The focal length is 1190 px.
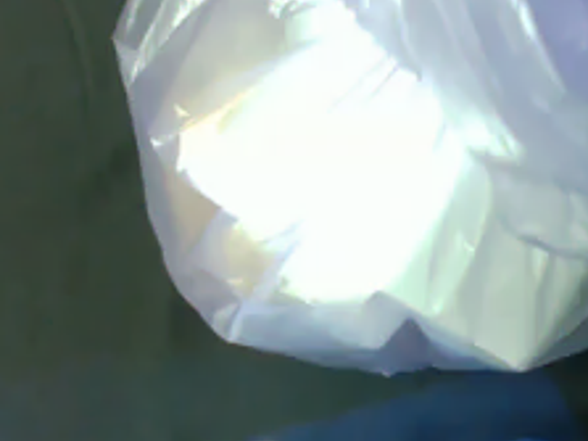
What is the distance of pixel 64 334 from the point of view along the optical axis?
444 millimetres

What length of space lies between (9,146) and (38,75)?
0.03 m

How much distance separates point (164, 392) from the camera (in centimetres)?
44.0

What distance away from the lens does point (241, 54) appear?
0.30 meters

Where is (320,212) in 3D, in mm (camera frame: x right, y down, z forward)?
(6, -2, 293)

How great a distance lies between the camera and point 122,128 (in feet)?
1.43

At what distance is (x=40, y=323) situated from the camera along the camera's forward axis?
17.51 inches

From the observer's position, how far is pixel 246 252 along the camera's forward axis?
0.31 m

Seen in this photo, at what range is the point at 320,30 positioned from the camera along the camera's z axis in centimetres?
28.2

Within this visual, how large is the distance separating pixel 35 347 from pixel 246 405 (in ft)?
0.25

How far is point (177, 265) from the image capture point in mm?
332

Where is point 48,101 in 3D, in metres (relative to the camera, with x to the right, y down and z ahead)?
(-0.086, -0.043, 0.439)

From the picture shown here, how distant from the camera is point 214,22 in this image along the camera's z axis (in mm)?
300

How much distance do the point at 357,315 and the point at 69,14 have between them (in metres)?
0.19

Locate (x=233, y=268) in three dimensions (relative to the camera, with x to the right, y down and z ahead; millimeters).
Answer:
(-15, 12, 312)
